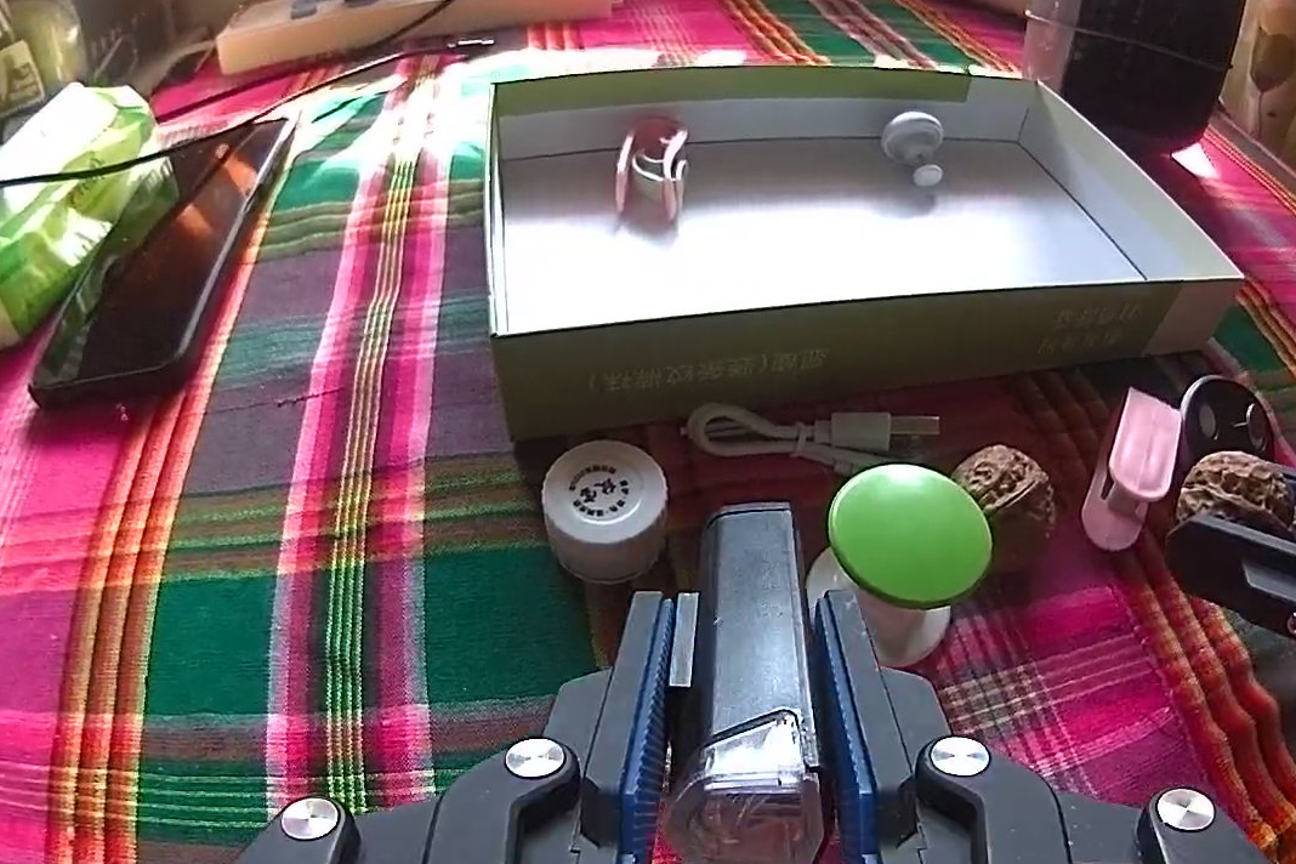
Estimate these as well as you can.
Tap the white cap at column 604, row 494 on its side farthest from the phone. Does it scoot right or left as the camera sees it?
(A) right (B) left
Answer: B
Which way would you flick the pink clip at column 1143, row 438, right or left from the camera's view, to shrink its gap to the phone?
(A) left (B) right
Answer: A
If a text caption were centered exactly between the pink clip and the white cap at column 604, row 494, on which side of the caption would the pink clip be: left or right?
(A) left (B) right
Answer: B
